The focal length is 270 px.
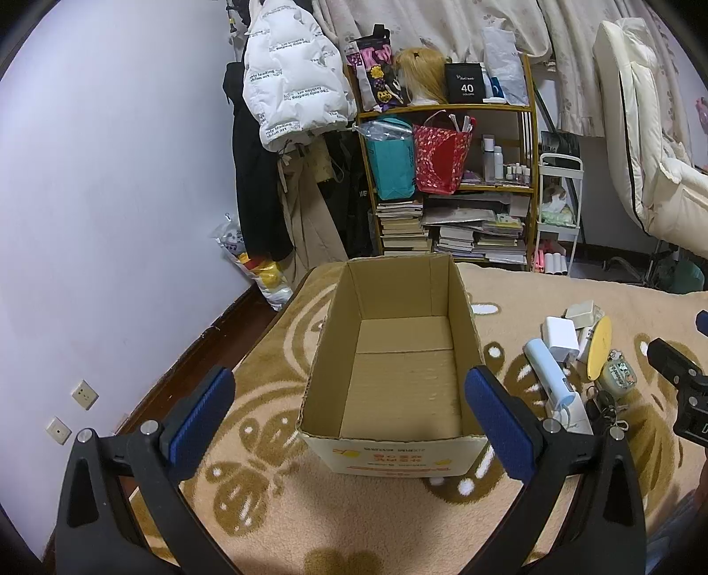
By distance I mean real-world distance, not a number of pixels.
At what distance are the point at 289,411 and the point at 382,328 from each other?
18.2 centimetres

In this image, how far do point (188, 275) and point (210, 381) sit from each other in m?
1.102

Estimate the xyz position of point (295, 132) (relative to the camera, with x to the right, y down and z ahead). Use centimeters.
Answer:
(-16.1, -46.1, 70.1)

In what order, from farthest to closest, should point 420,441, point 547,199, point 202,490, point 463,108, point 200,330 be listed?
point 200,330 > point 547,199 > point 463,108 > point 202,490 > point 420,441

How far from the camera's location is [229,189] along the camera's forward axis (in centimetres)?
110.0

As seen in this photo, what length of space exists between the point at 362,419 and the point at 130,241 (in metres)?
0.977

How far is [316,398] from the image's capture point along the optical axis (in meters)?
0.233

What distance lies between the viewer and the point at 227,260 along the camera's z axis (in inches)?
45.74

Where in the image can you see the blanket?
[275,500]

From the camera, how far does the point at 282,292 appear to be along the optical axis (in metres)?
1.215

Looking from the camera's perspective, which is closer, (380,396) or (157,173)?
(380,396)

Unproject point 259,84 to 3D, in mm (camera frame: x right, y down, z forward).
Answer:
(-276, -622, 627)

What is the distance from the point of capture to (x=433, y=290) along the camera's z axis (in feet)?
1.232

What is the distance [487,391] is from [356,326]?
31.5 cm

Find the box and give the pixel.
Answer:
(460, 310)

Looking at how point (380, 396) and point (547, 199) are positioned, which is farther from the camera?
point (547, 199)

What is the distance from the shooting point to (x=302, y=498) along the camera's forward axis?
223mm

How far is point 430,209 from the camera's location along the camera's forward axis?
1.113 metres

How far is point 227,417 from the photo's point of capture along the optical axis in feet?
1.108
